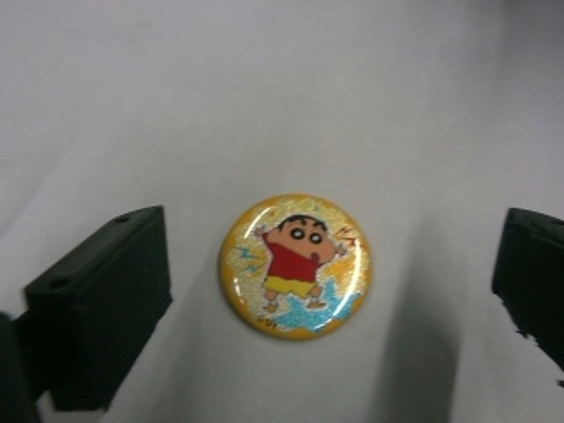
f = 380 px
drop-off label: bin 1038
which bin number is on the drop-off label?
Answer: Bin 1038
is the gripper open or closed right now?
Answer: The gripper is open.
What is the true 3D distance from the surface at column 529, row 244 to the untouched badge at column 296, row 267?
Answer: approx. 5.8 centimeters
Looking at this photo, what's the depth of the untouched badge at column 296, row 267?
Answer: approx. 11.0 centimeters
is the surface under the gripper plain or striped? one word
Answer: Plain
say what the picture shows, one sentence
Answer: A round badge with a cartoon character in a red top and yellow shorts lies on a pale surface between two black gripper fingers.
